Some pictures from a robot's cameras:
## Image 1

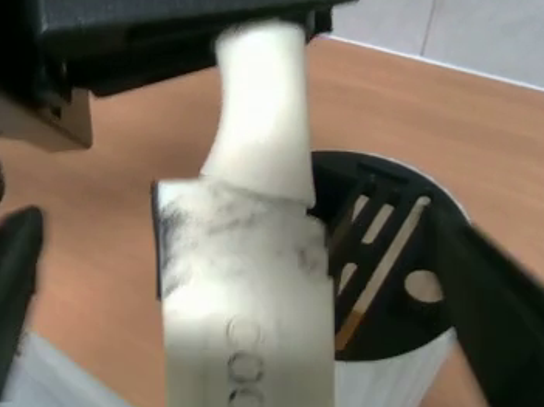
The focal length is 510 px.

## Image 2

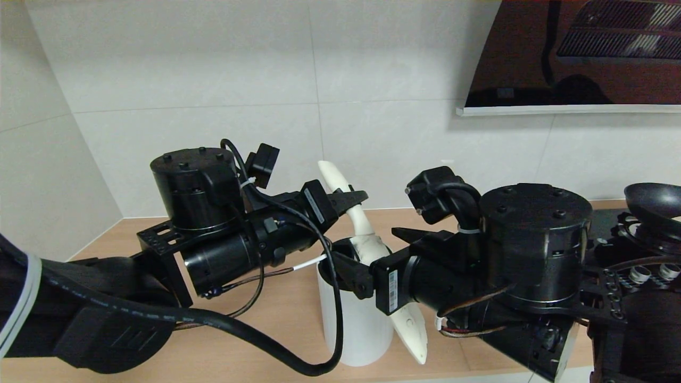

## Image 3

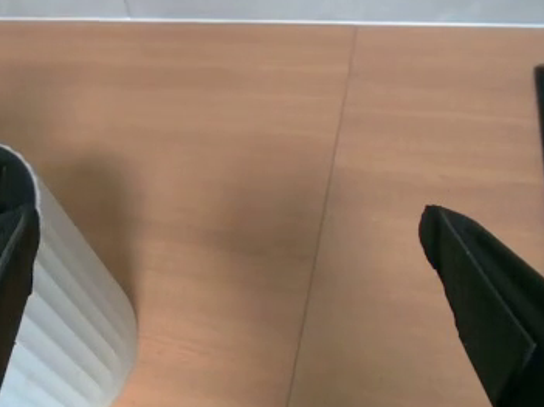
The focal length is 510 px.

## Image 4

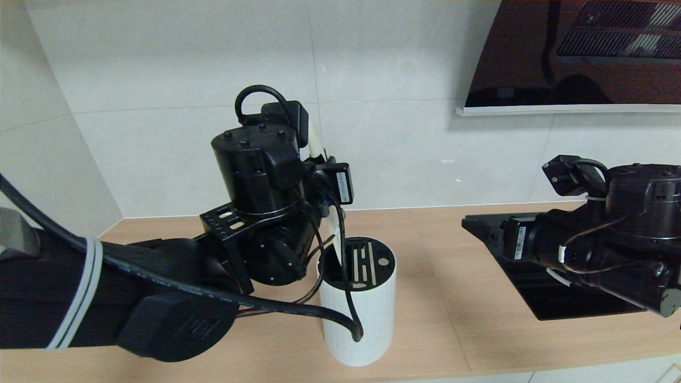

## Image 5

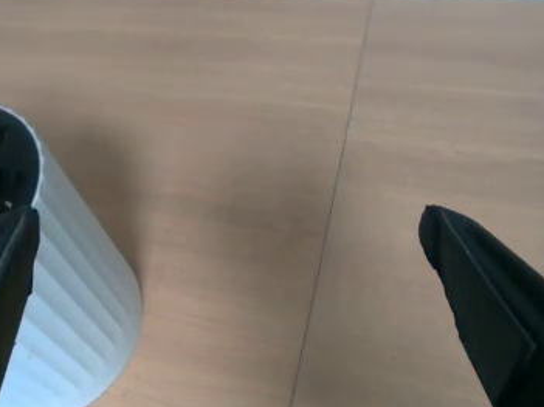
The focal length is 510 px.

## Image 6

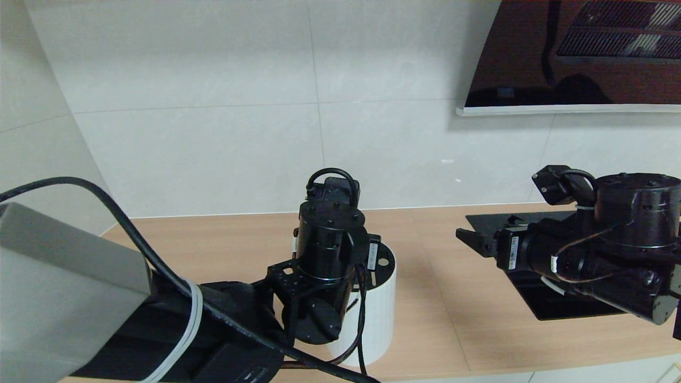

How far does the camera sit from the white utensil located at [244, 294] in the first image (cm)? 12.3 centimetres
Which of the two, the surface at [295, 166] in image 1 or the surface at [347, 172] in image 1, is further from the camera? The surface at [347, 172] in image 1
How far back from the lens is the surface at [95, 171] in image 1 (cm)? 61.4 centimetres
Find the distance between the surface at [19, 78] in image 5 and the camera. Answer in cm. 60.1 centimetres
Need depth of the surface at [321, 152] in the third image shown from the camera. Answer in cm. 53.7 centimetres
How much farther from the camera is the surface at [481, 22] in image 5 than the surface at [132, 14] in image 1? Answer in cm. 47.8 centimetres
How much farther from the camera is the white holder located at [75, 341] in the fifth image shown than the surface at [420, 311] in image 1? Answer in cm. 5.8 centimetres
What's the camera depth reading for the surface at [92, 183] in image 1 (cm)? 59.9 centimetres
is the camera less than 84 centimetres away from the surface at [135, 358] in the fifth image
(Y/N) Y
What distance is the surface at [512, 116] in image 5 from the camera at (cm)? 51.5 centimetres
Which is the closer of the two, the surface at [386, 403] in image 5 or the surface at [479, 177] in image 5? The surface at [386, 403] in image 5
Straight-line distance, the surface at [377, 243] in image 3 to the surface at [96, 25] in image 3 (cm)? 51.7 centimetres
